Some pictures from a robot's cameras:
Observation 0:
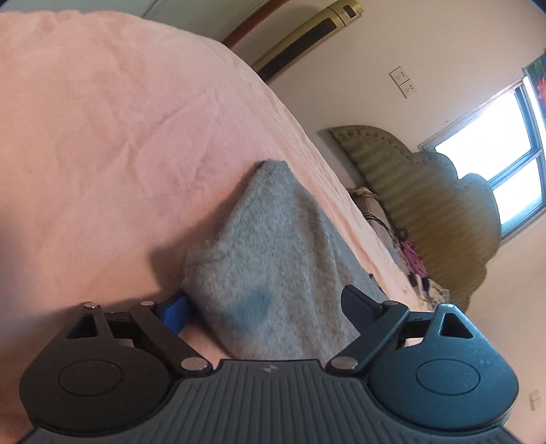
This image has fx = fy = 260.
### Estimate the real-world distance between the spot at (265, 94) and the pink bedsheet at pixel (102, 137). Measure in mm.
~486 mm

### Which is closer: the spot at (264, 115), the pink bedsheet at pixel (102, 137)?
the pink bedsheet at pixel (102, 137)

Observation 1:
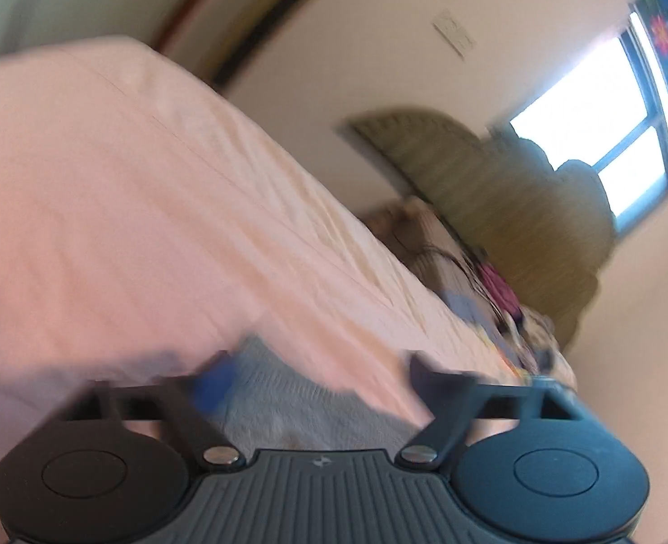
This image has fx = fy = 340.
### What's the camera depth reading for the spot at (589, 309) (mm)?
~1710 mm

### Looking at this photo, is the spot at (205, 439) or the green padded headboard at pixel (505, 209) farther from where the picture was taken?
the green padded headboard at pixel (505, 209)

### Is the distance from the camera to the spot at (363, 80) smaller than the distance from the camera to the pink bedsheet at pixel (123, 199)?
no

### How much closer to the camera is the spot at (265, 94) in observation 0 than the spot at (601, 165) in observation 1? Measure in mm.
686 mm

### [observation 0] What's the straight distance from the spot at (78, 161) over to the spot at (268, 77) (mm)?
~1190 mm

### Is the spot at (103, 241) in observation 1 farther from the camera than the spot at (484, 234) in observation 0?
no

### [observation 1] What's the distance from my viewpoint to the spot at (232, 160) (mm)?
~292 mm

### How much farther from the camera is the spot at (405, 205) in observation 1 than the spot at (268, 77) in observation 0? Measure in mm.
180 mm

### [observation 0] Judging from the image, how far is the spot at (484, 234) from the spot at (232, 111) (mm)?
~1903 mm

